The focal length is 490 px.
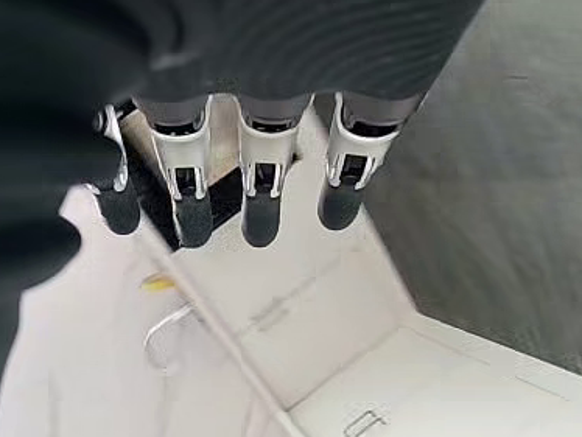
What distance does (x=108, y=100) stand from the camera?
6.5 cm

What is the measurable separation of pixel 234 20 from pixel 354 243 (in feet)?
6.425

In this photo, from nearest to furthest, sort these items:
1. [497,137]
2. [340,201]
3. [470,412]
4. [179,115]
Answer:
[179,115], [340,201], [497,137], [470,412]

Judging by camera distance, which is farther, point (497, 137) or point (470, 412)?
point (470, 412)

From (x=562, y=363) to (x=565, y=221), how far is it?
576mm

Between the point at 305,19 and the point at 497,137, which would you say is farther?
the point at 497,137

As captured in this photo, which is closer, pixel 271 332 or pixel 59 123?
pixel 59 123

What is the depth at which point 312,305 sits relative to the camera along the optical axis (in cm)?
196.6

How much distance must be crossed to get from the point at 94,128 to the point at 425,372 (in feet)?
5.937

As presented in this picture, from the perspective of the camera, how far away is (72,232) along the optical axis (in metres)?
0.071

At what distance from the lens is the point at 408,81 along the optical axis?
0.111m

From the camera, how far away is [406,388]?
5.526ft

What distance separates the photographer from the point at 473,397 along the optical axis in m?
1.528

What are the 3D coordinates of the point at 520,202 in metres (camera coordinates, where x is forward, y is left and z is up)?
(1.313, -0.550, 0.027)

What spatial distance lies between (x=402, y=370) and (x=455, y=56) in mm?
1051

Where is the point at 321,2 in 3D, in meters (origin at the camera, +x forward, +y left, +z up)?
(0.080, -0.004, 0.031)

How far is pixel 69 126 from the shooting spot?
0.058m

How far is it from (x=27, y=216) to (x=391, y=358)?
1922mm

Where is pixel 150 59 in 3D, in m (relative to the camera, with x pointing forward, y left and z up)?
(0.065, 0.018, 0.020)

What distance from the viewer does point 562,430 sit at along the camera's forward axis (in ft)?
4.301

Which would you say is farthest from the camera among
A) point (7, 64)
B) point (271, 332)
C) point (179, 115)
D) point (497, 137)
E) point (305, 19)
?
point (271, 332)

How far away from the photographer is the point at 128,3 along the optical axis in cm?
5.4
